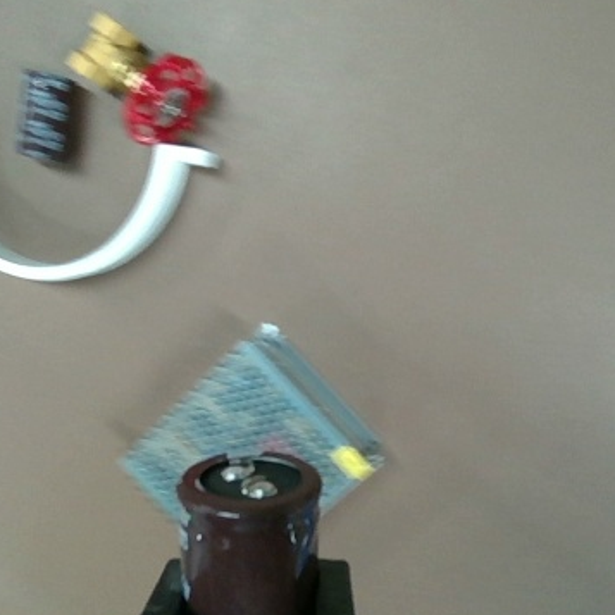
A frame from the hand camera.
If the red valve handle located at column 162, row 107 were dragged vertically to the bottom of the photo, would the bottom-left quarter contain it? yes
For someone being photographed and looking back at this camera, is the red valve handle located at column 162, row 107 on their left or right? right
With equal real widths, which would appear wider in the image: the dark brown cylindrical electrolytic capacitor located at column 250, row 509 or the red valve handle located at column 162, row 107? the dark brown cylindrical electrolytic capacitor
